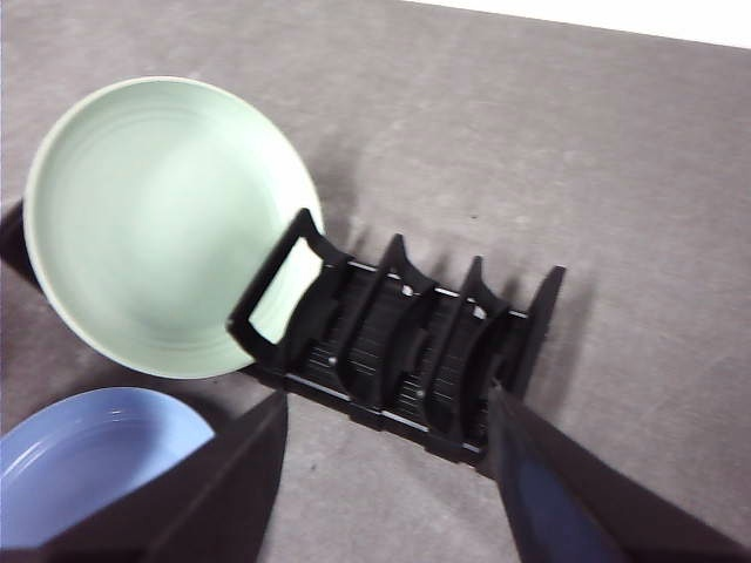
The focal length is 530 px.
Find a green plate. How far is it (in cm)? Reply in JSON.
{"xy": [166, 187], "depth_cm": 36.3}
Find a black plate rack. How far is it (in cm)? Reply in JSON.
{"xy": [403, 352], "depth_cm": 37.4}
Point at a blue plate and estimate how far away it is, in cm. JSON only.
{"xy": [87, 450], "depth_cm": 37.2}
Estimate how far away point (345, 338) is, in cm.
31.7
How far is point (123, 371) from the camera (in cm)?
40.9
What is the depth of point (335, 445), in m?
0.360
